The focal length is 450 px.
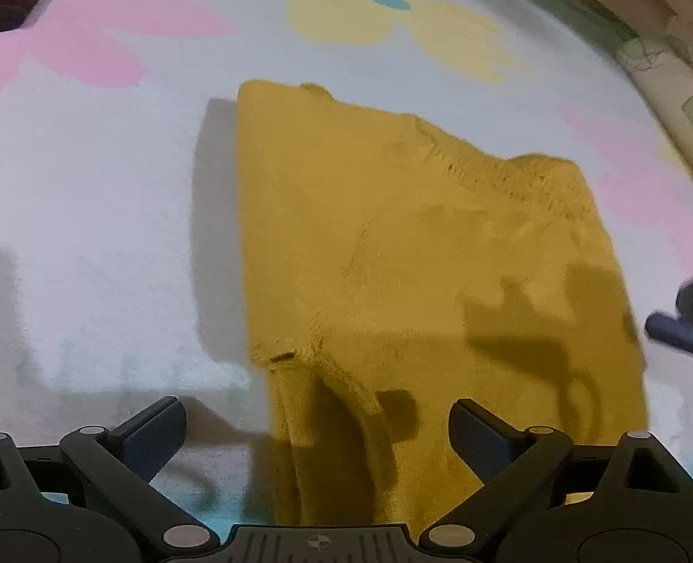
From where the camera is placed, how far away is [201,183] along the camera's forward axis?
0.578 feet

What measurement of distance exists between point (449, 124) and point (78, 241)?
0.227 meters

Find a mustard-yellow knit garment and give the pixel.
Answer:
(414, 273)

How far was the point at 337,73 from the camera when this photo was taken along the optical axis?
258mm

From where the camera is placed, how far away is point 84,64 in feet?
0.622

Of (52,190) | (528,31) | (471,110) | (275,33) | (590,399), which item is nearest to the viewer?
(52,190)

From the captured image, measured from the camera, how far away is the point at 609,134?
1.340 ft

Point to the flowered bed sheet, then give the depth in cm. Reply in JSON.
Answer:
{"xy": [21, 188], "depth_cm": 14.3}

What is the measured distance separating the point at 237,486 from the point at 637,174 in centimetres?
46.4

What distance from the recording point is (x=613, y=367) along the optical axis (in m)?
0.204

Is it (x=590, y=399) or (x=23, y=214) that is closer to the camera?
(x=23, y=214)

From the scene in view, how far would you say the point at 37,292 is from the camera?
0.417ft

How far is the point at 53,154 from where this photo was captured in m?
0.156

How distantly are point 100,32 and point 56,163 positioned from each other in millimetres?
114

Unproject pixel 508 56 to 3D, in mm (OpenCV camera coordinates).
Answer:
(170, -234, 402)

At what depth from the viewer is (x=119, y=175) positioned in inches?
6.42

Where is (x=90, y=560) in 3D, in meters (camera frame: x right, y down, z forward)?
(-0.037, 0.040, 0.048)

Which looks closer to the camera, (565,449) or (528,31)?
(565,449)

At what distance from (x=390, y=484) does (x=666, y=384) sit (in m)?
0.220
